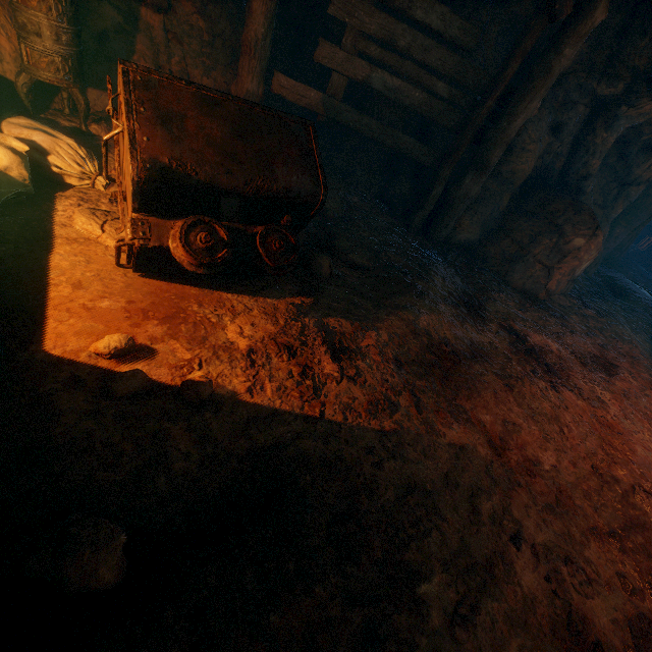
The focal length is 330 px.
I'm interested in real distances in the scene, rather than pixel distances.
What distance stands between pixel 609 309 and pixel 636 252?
1085cm

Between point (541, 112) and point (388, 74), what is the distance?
319 centimetres

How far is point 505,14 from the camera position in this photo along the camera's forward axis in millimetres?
5039

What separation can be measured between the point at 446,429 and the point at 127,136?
3048 millimetres

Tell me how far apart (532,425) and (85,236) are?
431 cm

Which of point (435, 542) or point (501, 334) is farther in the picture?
point (501, 334)

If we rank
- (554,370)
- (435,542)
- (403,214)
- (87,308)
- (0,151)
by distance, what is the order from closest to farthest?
(435,542) < (87,308) < (0,151) < (554,370) < (403,214)

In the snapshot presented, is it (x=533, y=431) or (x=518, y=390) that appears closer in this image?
(x=533, y=431)

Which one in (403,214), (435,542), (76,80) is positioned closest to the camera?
(435,542)

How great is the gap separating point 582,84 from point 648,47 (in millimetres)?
851

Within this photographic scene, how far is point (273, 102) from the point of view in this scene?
5.64 metres

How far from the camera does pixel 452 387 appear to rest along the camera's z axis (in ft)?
10.1

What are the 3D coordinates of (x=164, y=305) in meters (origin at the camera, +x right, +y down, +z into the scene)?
(-1.24, -0.16, 2.50)

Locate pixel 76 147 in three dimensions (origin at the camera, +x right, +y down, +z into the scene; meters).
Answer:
(-2.25, -1.62, 2.95)

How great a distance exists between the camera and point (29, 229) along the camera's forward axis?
247cm

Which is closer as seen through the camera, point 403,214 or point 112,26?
point 112,26

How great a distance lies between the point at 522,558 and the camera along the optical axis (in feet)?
6.88

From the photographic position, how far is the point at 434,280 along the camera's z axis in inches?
170

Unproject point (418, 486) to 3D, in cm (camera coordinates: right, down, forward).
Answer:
(62, 108, 219)

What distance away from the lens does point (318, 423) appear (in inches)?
89.0

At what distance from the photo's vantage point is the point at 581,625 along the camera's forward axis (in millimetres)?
1955

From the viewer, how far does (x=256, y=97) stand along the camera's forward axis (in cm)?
441

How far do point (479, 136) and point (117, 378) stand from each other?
5.35m
